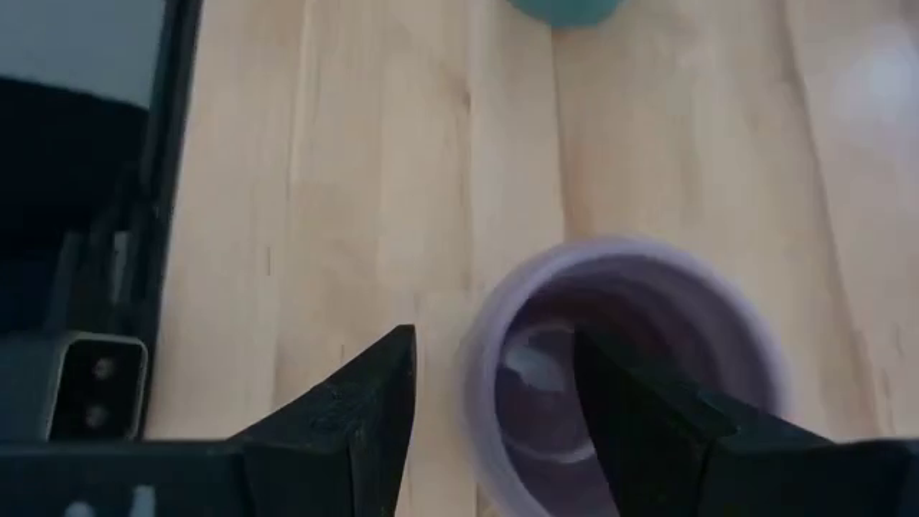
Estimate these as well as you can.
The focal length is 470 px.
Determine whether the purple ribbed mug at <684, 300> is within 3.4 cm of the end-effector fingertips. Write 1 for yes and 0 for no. 0
